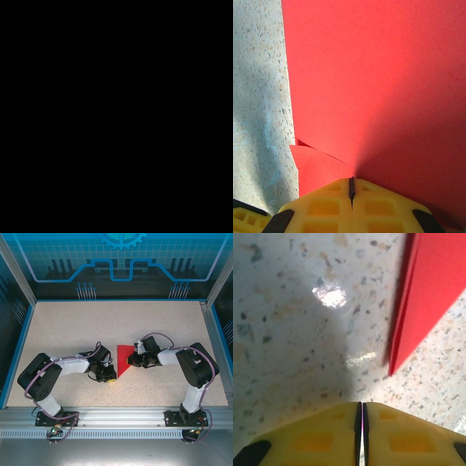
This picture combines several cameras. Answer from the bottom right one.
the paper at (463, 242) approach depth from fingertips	2 cm.
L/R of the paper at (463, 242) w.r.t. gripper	Right.
